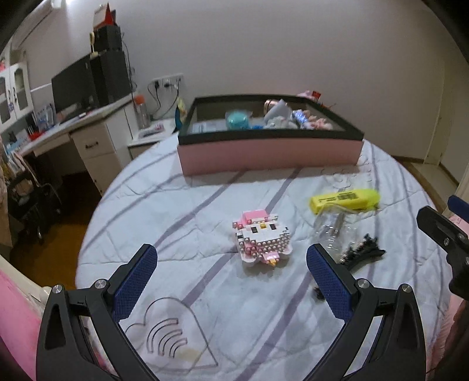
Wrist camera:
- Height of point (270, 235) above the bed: 2.2 cm
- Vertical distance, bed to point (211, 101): 4.6 cm
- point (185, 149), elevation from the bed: 3.7 cm
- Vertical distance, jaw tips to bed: 2.4 cm
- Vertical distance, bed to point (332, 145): 3.4 cm
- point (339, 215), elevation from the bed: 0.0 cm
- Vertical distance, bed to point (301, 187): 0.0 cm
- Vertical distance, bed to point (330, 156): 1.6 cm
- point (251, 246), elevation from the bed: 1.8 cm
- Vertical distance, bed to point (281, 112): 4.9 cm
